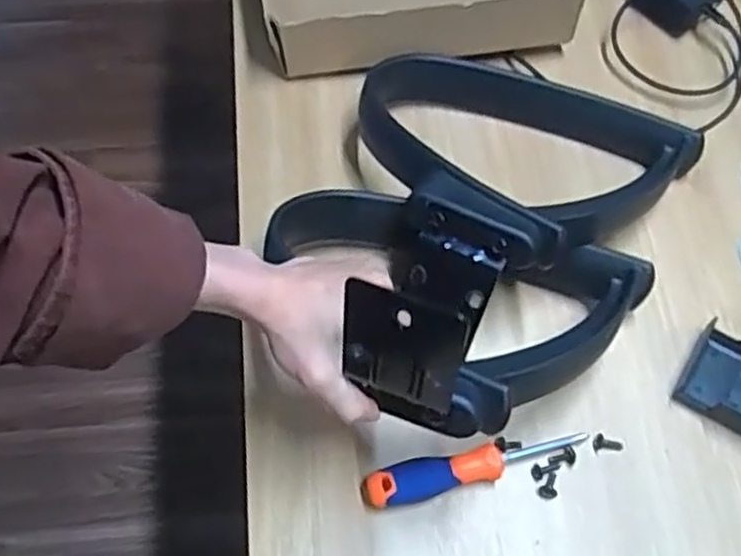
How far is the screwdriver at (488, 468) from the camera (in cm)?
60.2
